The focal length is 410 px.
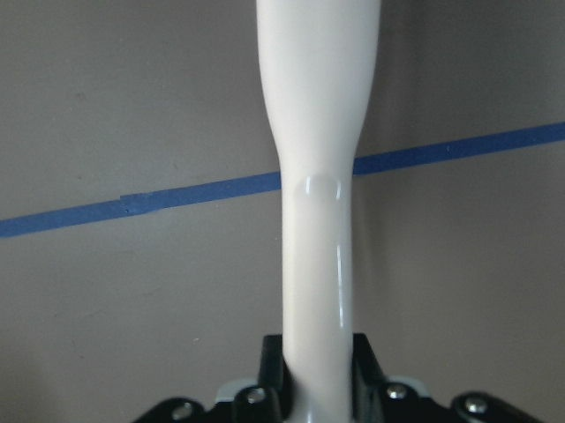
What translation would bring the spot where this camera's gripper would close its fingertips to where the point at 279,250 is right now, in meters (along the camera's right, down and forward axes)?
(-0.015, -0.037, 0.063)

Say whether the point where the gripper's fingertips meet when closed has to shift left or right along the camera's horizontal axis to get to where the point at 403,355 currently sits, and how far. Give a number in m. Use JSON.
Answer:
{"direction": "right", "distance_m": 0.060}

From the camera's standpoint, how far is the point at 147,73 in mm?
189

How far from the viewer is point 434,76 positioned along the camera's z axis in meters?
0.198

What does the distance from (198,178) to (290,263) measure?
0.091 metres

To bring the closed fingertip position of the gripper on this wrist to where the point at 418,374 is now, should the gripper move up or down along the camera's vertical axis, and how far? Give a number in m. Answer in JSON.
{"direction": "down", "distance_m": 0.045}

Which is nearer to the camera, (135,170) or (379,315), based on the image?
(135,170)

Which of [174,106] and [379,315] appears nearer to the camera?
[174,106]

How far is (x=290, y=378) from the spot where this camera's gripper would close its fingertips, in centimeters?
3.0

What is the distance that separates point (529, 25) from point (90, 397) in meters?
0.314

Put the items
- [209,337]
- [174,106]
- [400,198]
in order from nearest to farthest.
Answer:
[174,106]
[400,198]
[209,337]

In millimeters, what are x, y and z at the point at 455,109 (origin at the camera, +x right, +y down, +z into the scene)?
(84, -50, 204)

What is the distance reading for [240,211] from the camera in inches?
8.44

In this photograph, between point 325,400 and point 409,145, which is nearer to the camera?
point 325,400

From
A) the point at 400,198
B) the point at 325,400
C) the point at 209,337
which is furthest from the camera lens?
the point at 209,337

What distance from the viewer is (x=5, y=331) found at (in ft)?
0.752

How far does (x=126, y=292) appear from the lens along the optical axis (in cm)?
22.6

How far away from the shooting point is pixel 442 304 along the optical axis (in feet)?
0.790

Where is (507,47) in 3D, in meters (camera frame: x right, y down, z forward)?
(0.106, -0.078, 0.196)

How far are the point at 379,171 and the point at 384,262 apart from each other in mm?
53

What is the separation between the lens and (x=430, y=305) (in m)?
0.240

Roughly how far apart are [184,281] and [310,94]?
0.138 metres

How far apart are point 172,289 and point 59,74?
0.121 meters

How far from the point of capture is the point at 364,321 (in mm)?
241

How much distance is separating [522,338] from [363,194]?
0.469 ft

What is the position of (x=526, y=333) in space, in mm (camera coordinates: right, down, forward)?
(148, 78, 252)

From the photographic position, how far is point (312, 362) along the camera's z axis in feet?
0.429
